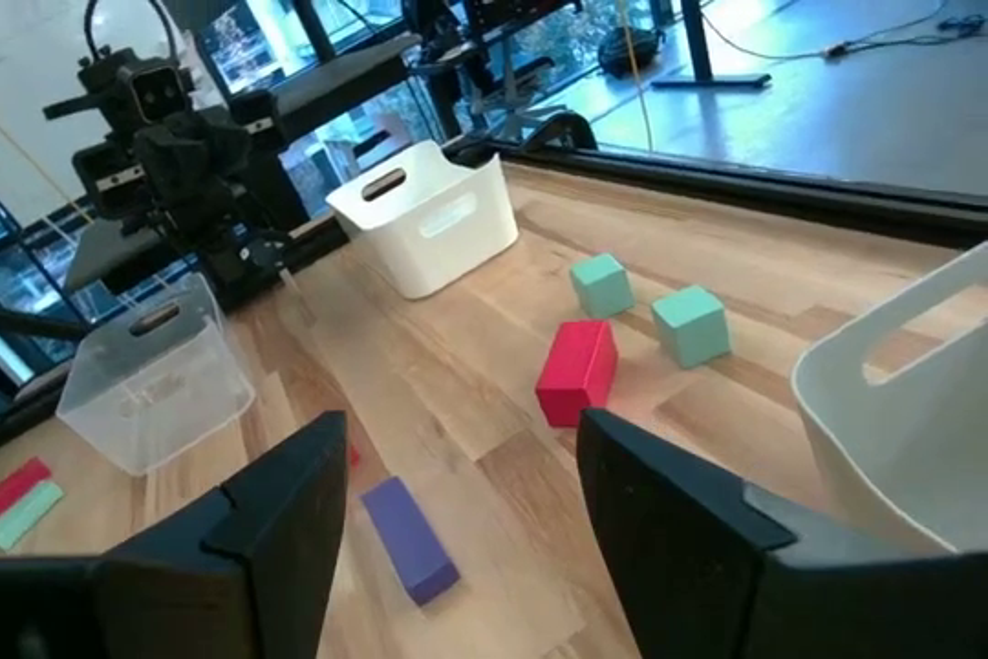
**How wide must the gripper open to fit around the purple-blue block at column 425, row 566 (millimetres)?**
Looks like 24 mm.

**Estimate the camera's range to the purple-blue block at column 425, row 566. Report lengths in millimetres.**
Roughly 279 mm.

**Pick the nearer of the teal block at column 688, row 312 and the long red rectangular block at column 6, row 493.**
Should be the teal block.

